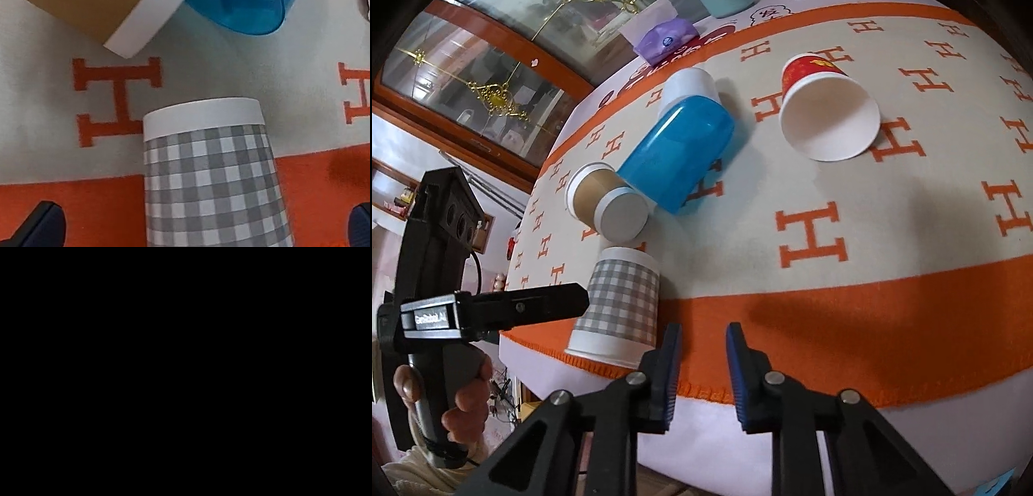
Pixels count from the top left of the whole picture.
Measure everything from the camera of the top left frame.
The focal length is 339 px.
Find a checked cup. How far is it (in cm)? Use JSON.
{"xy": [218, 213], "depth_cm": 11.8}
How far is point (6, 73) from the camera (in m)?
0.144
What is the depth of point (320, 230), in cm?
20.9
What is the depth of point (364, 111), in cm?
23.4
